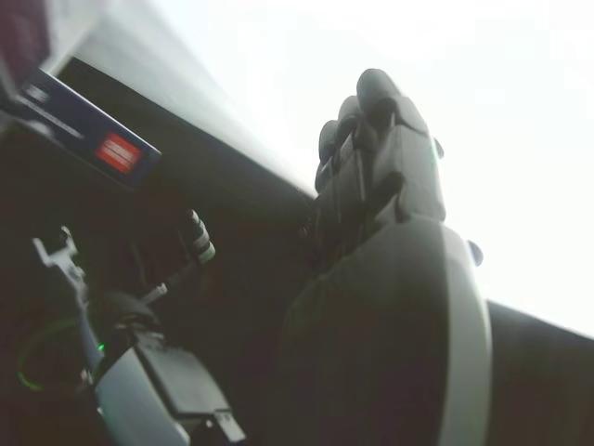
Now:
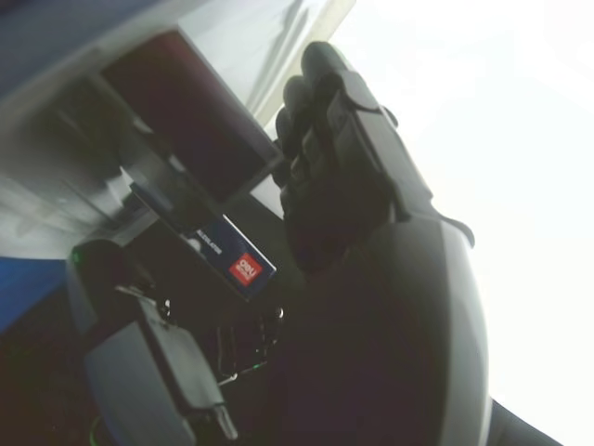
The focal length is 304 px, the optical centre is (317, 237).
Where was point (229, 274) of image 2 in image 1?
[99, 161]
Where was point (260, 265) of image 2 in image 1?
[136, 147]
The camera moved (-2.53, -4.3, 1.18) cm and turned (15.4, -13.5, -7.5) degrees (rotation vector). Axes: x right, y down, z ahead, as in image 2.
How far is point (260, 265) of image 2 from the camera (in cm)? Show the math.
Match in image 1: (136, 147)
Lens distortion: small
Corrected for the turn = (136, 147) rotated by (-15.4, 13.5, 7.5) degrees = (234, 220)
Parallax in y = 220 − 265 = -45 px
Pixels from centre = 220 − 237 = -17 px
Depth = (focal length × move down − pixels from centre × move ahead) ÷ parallax = (304 × (-4.3) − (-17) × 1.18) ÷ (-45) = (-1307.2 − (-20.06)) ÷ (-45) = -1287.14 ÷ (-45) = 28.6 cm
